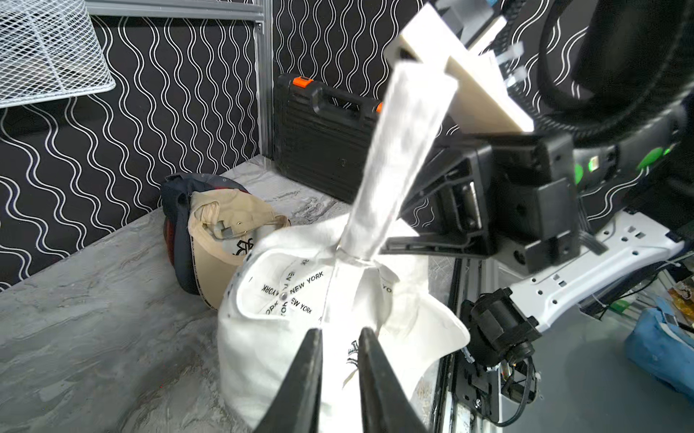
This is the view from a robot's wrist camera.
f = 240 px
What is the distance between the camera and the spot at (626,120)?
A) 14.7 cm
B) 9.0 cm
A

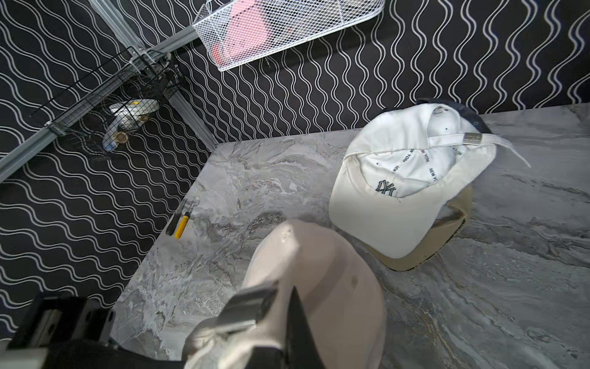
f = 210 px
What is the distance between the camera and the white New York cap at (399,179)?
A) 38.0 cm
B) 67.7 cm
A

